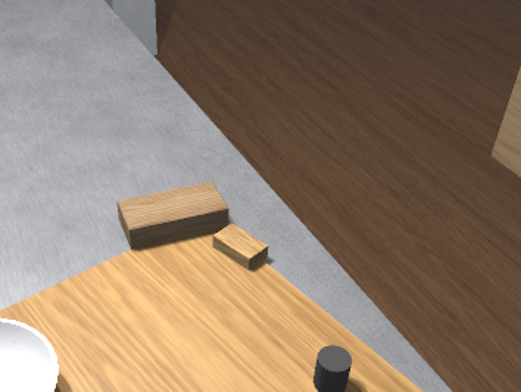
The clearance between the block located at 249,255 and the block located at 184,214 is 1.0cm.
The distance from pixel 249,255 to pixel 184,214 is 7.5cm.
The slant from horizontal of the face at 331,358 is 0°.
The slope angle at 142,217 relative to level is 1°.
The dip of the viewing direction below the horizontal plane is 36°.
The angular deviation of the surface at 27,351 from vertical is 36°.
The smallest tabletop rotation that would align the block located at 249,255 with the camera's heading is 51°.
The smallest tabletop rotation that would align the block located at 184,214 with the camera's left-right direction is 23°.
